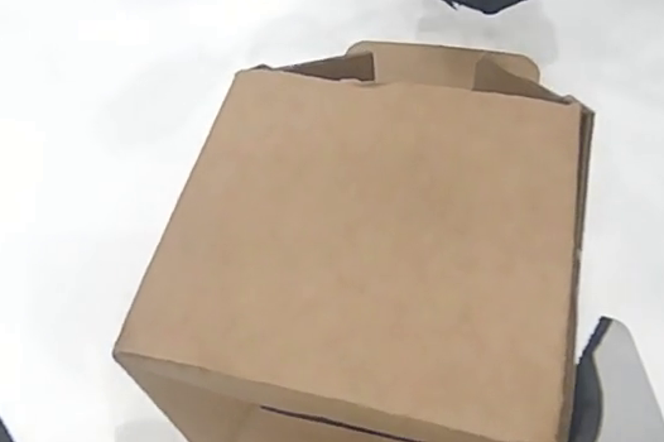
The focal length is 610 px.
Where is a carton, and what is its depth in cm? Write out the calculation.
Pixel: (354, 312)
Endpoints: (174, 211), (575, 317)
Apparent size = √((575 - 174)² + (317 - 211)²) = 415 px
Real size ≈ 8.1 cm
Depth = focal length × real size / apparent size = 610 × 8.1 / 415 = 11.9 cm
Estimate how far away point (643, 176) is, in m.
0.217
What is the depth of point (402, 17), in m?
0.277
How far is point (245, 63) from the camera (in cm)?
27.4
